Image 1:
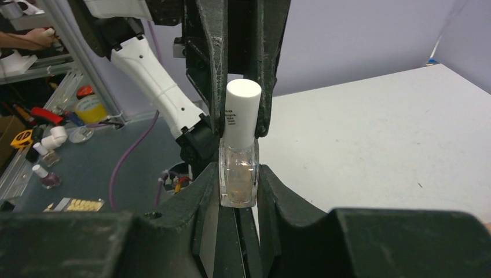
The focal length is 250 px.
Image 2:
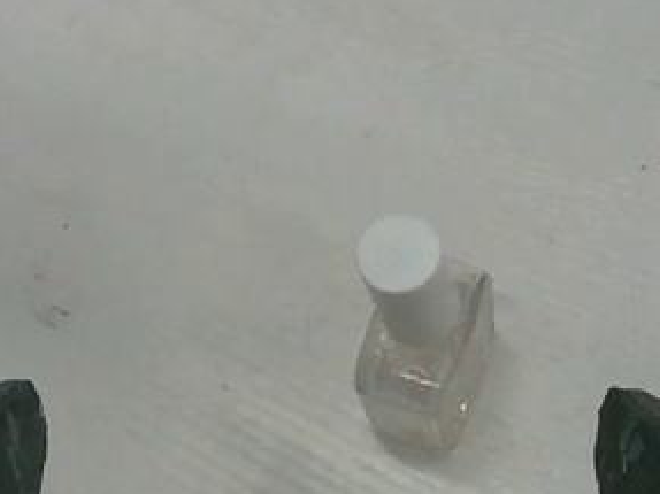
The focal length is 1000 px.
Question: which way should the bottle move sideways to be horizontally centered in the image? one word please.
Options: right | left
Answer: left

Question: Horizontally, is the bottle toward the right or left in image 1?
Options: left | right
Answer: left

